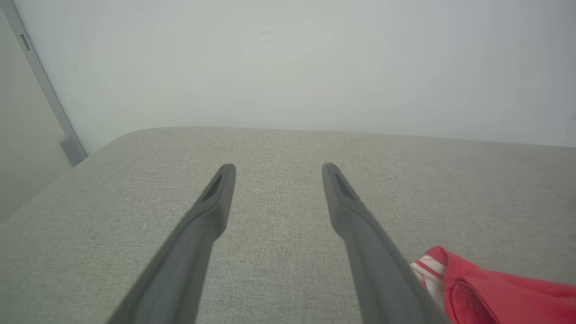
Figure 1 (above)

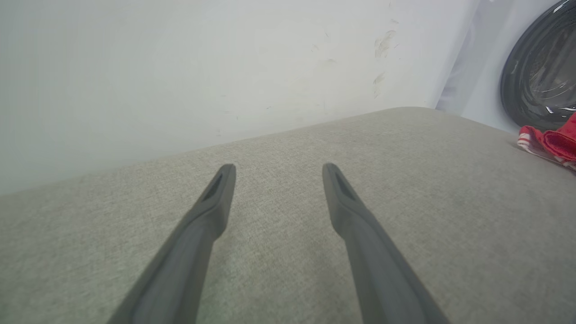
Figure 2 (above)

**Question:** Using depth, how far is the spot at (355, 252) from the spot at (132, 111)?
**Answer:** 15.0 inches

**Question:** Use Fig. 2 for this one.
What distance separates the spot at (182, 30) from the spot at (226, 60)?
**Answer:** 3.1 inches

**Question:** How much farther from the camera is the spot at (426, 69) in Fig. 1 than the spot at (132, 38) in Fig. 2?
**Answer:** 9.1 inches

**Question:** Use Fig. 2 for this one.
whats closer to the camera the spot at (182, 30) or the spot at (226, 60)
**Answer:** the spot at (182, 30)

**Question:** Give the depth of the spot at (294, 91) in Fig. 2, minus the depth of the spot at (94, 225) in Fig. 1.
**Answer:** 9.4 inches

